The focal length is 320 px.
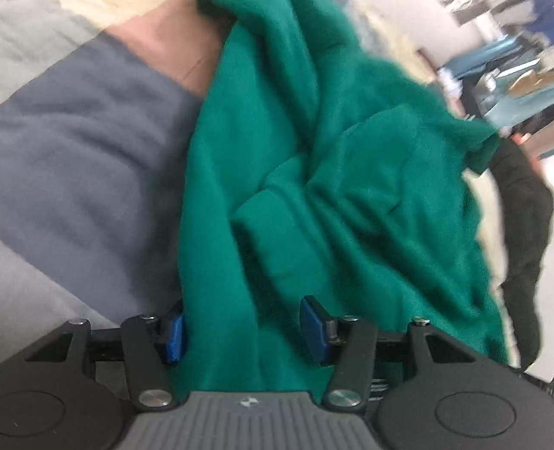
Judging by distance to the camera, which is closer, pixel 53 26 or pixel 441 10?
pixel 53 26

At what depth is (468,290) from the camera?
0.300 metres

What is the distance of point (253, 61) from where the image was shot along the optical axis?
0.766 ft

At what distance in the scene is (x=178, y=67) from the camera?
0.217m

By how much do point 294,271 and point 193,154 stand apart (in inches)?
3.57

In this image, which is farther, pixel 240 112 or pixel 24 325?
pixel 240 112

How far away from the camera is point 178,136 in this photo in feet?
0.656

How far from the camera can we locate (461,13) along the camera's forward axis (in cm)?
132.0

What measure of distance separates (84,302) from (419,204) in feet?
0.924

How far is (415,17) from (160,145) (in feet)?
8.264

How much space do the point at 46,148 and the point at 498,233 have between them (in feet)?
2.714

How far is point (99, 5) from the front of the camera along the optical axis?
7.45 inches

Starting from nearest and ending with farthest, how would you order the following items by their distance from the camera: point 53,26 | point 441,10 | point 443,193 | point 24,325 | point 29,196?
point 24,325 → point 29,196 → point 53,26 → point 443,193 → point 441,10

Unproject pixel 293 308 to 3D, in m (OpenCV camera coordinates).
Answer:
(0.010, 0.050, 0.189)

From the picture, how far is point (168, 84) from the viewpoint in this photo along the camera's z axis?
206mm

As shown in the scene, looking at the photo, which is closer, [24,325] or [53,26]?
[24,325]

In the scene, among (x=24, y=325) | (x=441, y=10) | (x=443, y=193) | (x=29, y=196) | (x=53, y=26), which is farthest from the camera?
(x=441, y=10)

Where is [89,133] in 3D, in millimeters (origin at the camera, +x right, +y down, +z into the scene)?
(-107, -53, 158)

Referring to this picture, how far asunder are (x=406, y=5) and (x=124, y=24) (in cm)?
242.4

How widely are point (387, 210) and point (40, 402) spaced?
0.877 ft

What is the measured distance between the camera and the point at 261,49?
242 millimetres

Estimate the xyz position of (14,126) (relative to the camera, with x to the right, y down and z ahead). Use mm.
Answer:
(-142, -55, 126)

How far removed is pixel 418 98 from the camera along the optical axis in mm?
355
